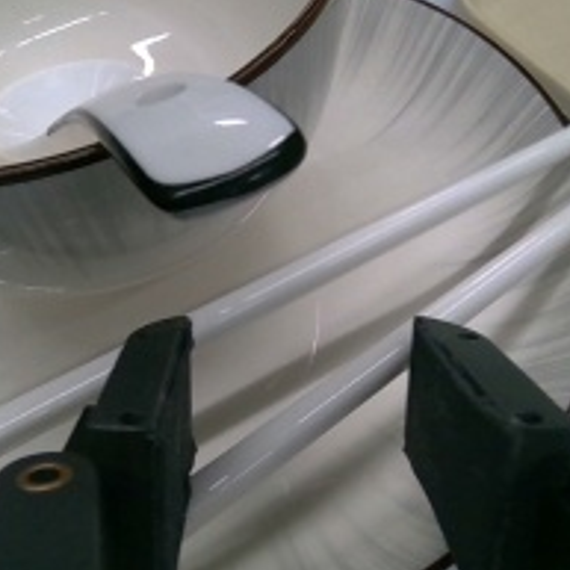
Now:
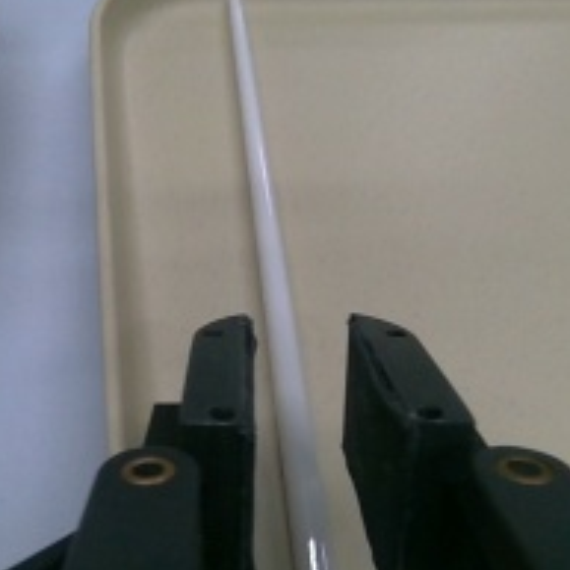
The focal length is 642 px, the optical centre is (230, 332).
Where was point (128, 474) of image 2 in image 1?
on the gripper
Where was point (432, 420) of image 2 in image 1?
on the gripper
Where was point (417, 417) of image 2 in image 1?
on the gripper
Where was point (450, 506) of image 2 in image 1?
on the gripper
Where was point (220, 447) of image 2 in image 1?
on the gripper
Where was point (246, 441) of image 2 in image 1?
on the gripper
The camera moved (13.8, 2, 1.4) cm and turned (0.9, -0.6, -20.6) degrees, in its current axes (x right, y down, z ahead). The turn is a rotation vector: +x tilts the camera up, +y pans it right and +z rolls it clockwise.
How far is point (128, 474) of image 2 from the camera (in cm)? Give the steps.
In image 1: it moves with the camera, so can't triangulate
Depth by eye ≈ 6.5 cm
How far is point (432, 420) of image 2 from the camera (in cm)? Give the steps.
In image 1: it moves with the camera, so can't triangulate
Depth by eye ≈ 7.1 cm
